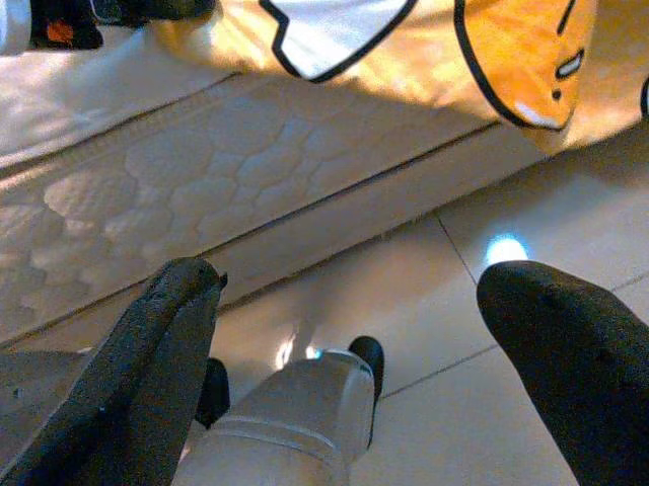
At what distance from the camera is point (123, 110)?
0.269 meters

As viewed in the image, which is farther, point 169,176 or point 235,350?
point 235,350

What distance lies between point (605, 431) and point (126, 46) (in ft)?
0.926

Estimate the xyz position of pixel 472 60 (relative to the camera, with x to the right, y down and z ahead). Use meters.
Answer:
(0.091, -0.112, 0.251)

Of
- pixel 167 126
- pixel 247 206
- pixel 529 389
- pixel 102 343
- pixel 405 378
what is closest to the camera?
pixel 102 343

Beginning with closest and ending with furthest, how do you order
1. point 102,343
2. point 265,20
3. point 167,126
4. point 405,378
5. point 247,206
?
point 102,343, point 265,20, point 167,126, point 247,206, point 405,378

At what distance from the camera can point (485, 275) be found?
0.100 m

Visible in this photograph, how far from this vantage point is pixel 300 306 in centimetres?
70.2

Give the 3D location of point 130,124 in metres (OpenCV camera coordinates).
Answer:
(-0.132, -0.082, 0.281)

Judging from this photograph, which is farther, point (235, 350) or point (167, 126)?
point (235, 350)

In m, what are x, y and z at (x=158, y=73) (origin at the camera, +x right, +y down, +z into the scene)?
(-0.104, -0.108, 0.259)

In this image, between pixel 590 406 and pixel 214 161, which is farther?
pixel 214 161

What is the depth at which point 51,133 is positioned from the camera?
264mm

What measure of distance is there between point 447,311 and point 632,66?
1.359ft

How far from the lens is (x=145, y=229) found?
38.8 cm

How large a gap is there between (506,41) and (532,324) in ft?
0.728

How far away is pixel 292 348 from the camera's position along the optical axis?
2.255 ft

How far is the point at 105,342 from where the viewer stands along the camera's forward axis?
0.217 feet

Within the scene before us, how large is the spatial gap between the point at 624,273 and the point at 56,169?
769 mm

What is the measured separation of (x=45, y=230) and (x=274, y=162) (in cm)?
19.7

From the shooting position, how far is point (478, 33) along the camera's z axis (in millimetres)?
244

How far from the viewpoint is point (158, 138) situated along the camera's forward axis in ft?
0.980

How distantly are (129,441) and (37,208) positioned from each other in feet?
1.048
